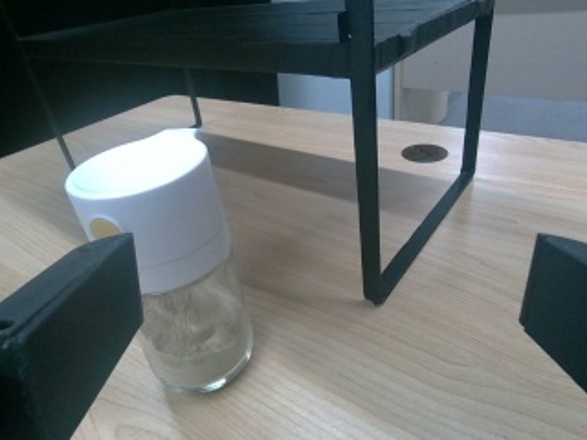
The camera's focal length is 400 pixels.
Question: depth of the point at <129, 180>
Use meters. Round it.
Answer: About 0.17 m

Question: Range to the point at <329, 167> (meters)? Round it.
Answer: About 0.50 m

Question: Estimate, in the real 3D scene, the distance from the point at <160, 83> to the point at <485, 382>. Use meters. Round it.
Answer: About 1.11 m

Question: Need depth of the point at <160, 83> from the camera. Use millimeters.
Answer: About 1112 mm

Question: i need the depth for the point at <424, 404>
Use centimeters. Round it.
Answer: About 22 cm

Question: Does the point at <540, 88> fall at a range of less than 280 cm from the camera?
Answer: Yes

